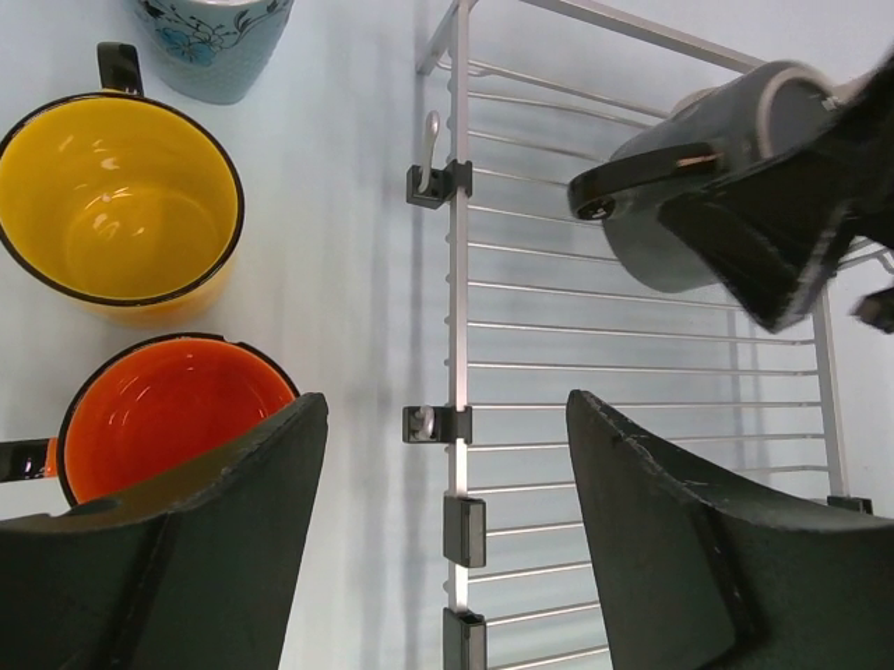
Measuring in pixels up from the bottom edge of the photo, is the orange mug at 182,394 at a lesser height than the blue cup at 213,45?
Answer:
yes
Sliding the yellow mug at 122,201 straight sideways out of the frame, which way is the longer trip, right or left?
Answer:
right
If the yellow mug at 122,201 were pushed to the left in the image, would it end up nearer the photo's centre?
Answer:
no
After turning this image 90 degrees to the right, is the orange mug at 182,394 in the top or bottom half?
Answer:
top
